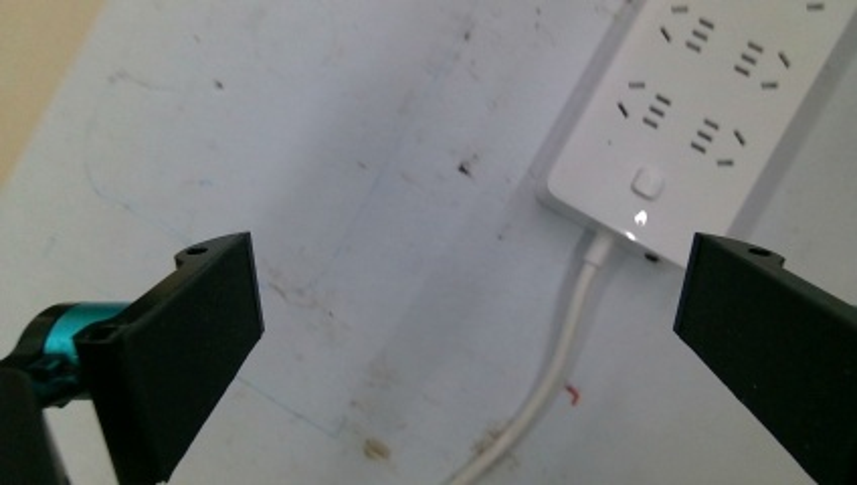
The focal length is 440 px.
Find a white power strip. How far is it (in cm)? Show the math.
Pixel: (700, 91)
Opposite edges: (617, 53), (776, 145)
Size in pixels = √((776 − 617)² + (145 − 53)²) = 184 px
Actual size ≈ 8.6 cm
Depth = focal length × actual size ÷ size in pixels = 440 × 8.6 ÷ 184 = 20.6 cm
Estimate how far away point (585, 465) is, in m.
0.23
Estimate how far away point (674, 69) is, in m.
0.21
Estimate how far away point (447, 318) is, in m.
0.24
